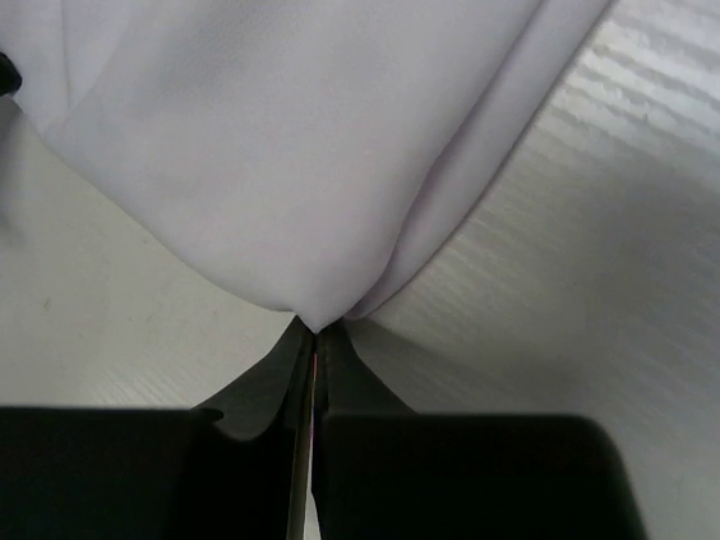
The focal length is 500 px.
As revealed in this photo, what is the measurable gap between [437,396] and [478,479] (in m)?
0.109

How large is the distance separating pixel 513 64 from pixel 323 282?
0.070 meters

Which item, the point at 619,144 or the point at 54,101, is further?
the point at 54,101

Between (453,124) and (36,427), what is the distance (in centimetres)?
10.4

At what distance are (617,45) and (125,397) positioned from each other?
8.16 inches

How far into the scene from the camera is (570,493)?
0.031 metres

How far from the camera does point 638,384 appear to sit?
11.4 centimetres

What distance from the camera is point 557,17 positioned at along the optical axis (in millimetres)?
105

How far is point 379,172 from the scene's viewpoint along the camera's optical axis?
0.410ft

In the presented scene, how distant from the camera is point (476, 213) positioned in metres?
0.124

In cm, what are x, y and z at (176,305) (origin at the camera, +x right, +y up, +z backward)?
(-6.7, -1.3, -18.0)

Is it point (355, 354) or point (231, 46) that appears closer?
point (355, 354)

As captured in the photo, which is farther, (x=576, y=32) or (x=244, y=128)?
(x=244, y=128)

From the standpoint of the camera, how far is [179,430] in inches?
1.29

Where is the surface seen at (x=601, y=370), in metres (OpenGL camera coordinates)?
(0.056, -0.023, -0.117)

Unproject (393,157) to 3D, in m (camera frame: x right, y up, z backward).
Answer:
(0.008, 0.027, -0.123)

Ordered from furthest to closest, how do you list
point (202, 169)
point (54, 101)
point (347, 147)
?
point (54, 101), point (202, 169), point (347, 147)

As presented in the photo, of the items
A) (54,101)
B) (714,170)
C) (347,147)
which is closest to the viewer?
(714,170)

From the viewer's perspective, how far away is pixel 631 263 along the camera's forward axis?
0.110 m

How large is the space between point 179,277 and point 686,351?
15.2 centimetres

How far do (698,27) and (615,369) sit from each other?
72 millimetres

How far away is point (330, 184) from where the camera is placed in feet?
0.435

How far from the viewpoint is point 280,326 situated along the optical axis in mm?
159
